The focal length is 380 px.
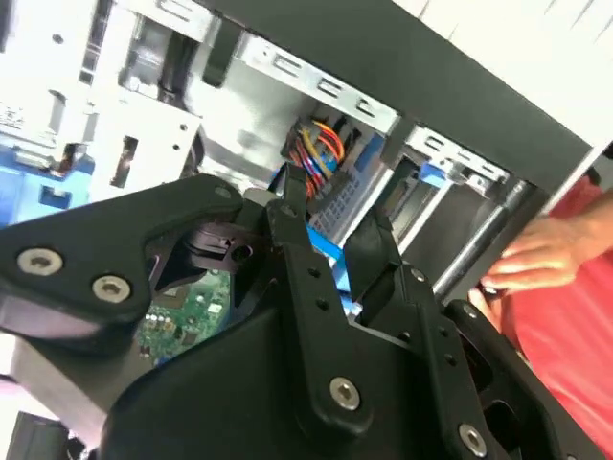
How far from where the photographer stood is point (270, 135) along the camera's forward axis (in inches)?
13.93

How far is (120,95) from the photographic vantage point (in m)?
0.155

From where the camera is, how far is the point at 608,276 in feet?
2.029

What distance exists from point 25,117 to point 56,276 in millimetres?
122

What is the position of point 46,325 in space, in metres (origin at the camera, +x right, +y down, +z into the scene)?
(-0.041, 0.016, 0.060)

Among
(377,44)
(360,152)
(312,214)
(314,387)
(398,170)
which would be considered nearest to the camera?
(314,387)

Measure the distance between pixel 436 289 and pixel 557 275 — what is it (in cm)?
29.7

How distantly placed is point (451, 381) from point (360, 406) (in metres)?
0.025

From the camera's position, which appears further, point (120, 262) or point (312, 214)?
point (312, 214)

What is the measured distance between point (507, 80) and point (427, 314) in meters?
0.152

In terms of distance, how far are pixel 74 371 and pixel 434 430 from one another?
0.062m

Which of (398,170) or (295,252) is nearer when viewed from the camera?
(295,252)

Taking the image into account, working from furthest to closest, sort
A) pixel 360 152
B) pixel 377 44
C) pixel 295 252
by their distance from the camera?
pixel 360 152
pixel 377 44
pixel 295 252

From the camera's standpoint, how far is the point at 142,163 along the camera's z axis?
17.3 centimetres

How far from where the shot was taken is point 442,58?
175 millimetres

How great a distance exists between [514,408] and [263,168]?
31.2cm

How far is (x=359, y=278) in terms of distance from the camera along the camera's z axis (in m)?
0.134

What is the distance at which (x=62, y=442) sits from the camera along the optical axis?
33.7 centimetres

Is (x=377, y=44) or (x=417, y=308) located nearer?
(x=417, y=308)

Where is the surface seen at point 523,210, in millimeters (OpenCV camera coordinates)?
(142, -12, 245)

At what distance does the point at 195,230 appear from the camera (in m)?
0.100

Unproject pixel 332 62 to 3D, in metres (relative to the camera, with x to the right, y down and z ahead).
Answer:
(0.012, -0.071, 0.163)

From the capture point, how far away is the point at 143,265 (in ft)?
0.239
